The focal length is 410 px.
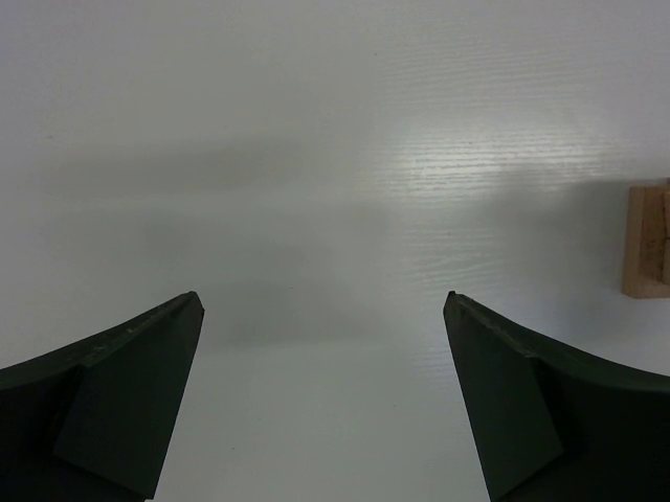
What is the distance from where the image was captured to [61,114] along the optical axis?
0.875 ft

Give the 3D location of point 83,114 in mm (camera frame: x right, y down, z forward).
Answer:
(-168, -90, 267)

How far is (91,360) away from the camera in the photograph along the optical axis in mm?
86

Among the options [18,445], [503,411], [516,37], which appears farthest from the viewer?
[516,37]

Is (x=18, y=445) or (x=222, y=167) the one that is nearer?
(x=18, y=445)

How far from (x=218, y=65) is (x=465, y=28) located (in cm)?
15.7

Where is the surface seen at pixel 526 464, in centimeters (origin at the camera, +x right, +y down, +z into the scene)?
(3.9, 4.5, 8.5)

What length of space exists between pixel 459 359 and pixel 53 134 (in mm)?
289

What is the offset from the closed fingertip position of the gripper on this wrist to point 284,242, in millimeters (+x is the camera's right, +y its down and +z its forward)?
(-31, -25, 131)

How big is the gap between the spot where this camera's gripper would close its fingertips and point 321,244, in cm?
13.3

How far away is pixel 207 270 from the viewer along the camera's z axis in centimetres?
28.4

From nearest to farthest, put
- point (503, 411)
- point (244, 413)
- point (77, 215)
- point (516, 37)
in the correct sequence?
point (503, 411), point (516, 37), point (77, 215), point (244, 413)

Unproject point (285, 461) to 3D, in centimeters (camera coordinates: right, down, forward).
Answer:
(-4.1, 16.0, 31.1)

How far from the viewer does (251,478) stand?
12.35 inches

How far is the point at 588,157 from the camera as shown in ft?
0.88

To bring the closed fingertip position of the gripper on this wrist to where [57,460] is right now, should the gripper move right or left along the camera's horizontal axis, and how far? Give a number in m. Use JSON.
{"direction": "left", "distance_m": 0.045}

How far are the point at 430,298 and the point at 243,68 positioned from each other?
0.20 metres

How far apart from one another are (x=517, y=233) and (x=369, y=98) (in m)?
0.13

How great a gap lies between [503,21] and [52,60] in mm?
287

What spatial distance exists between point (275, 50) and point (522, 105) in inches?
6.37

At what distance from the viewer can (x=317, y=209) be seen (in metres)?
0.28

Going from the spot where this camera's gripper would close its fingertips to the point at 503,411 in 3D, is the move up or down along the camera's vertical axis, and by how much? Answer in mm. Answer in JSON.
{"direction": "down", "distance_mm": 19}

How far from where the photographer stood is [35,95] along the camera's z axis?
265mm

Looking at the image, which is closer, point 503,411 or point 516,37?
point 503,411

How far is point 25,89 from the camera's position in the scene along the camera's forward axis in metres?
0.26

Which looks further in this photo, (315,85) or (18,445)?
(315,85)

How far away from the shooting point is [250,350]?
29.5 centimetres
